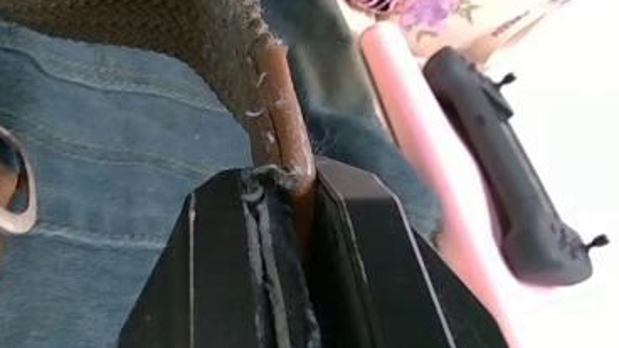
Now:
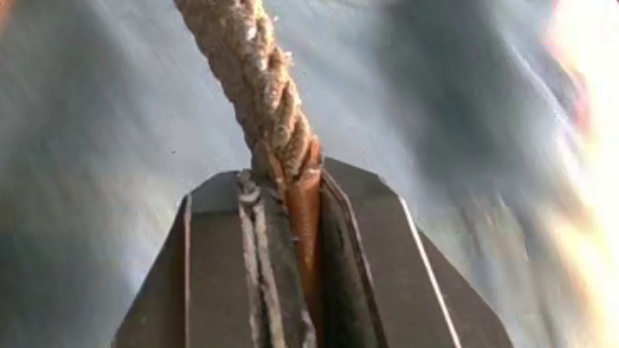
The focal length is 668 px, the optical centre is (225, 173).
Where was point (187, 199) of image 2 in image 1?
on the gripper
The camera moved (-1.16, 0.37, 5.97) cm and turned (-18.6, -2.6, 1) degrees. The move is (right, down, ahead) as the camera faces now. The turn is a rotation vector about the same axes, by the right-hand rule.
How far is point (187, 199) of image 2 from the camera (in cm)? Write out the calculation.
In image 1: it moves with the camera, so can't triangulate
Estimated depth ≈ 8.0 cm
